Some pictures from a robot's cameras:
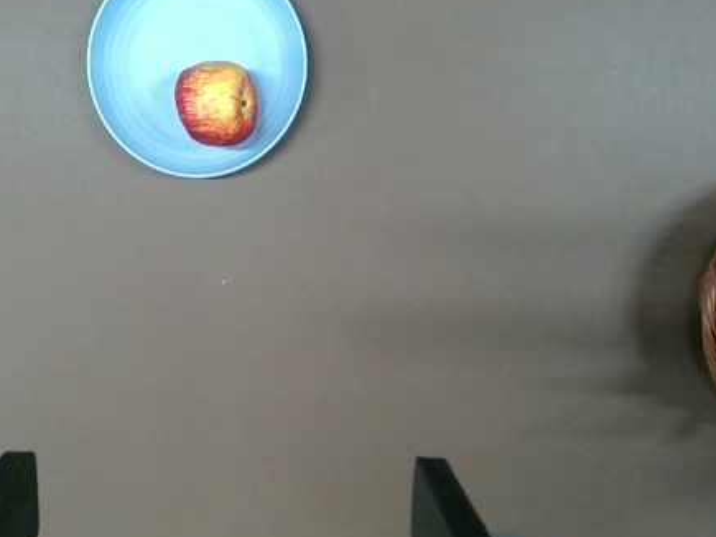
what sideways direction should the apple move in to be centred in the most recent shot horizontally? Right.
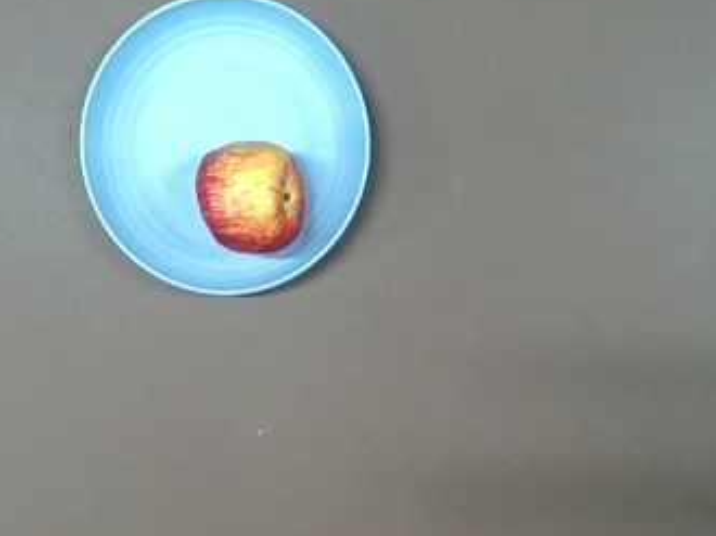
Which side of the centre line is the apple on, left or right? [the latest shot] Left.
